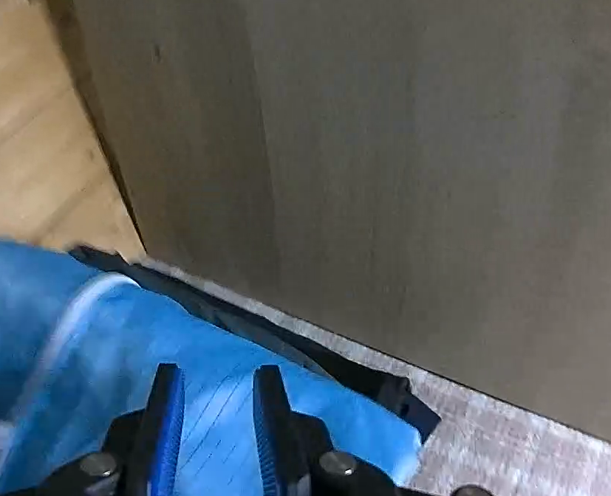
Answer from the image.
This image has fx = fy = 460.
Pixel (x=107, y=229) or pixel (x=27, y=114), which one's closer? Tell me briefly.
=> Pretty sure it's pixel (x=27, y=114).
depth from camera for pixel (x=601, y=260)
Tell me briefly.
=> Its depth is about 0.205 metres.
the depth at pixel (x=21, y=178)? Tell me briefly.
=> 0.353 metres or so.
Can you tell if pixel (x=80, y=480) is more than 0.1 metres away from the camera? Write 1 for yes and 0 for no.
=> 0
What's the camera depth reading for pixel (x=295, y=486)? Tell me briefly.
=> It's about 0.070 metres away.
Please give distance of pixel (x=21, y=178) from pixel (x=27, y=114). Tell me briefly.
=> About 0.061 metres, straight-line.
